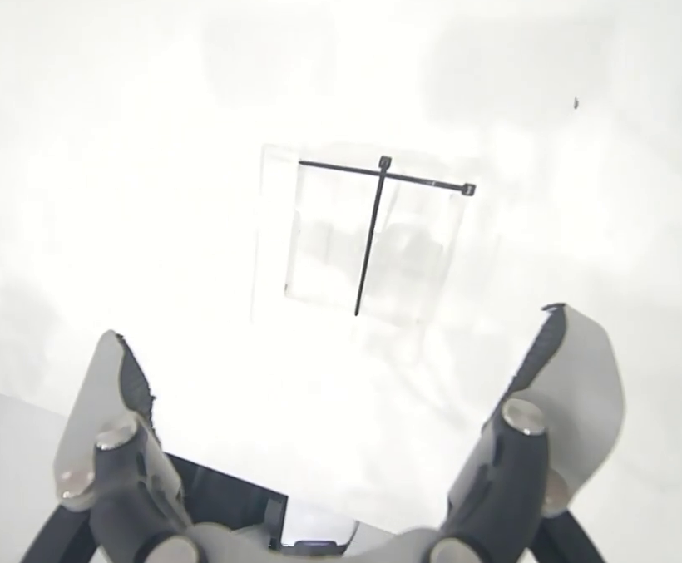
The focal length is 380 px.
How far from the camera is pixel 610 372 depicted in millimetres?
85

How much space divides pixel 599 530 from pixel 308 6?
33.8 centimetres

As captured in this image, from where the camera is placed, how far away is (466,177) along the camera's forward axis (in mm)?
188

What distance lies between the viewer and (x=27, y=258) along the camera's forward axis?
12.06 inches

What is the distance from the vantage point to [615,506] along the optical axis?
0.687 feet

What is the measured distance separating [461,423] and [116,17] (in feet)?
1.023

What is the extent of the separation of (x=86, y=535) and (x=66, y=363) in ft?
1.047

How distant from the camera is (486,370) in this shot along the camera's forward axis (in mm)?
212

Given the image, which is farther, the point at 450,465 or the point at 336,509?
the point at 336,509

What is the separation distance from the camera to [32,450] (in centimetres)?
129.9

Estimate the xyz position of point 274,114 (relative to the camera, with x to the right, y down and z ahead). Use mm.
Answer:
(-36, -91, 211)

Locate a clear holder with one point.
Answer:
[322,262]

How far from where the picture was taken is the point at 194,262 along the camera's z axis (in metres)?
0.259

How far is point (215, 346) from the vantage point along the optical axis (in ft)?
0.898

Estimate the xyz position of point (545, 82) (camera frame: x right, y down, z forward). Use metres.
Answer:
(0.091, -0.087, 0.168)

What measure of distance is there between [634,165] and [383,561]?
7.51 inches

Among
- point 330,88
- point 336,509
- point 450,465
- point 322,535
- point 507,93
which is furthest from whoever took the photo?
point 322,535

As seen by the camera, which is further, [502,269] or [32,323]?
[32,323]
